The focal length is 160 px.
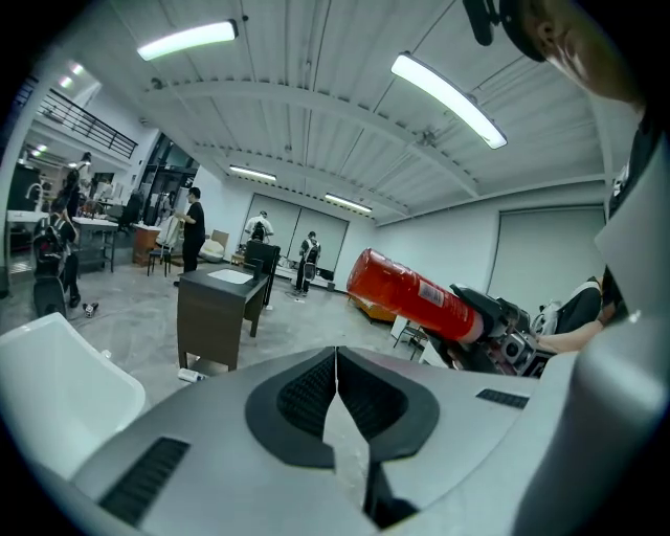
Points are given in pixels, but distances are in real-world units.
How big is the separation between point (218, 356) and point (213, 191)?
17.986 ft

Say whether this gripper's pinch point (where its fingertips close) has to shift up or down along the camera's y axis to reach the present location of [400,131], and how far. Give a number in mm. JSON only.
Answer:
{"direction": "up", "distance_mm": 1665}

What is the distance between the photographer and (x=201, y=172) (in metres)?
3.89

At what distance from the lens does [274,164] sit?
2926mm

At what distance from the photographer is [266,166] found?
9.629ft

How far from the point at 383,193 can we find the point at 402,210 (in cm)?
67.6

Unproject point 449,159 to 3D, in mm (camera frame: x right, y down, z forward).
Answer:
(1551, -1466, 1541)

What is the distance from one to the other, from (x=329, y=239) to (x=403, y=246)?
234.0 cm

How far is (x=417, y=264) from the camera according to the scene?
10.289ft

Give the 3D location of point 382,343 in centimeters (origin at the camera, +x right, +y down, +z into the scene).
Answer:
(83.7, 121.2, 240.7)

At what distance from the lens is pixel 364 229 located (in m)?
5.18

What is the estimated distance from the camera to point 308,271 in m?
3.82

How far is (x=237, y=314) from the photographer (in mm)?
867

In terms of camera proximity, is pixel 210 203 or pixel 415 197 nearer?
pixel 415 197

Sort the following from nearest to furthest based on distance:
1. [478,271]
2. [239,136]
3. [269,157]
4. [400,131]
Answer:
[400,131]
[478,271]
[239,136]
[269,157]

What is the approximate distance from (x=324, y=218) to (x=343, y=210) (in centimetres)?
69.7

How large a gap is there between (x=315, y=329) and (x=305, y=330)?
0.631 ft

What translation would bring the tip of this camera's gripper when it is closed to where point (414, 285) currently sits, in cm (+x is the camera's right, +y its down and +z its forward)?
(8.0, -3.8, 4.8)

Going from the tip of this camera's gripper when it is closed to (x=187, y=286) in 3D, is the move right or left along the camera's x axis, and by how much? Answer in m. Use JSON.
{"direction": "left", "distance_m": 0.884}

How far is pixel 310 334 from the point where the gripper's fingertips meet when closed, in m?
2.20

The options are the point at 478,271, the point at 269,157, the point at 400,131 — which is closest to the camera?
the point at 400,131

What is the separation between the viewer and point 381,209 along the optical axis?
4178 millimetres

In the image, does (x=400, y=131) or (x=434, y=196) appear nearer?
(x=400, y=131)

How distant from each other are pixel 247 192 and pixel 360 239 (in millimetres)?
3982

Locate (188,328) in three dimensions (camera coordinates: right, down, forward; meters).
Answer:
(-0.939, 0.379, 0.795)

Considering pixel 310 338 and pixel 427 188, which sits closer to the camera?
pixel 310 338

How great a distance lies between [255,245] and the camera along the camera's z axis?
6.801 ft
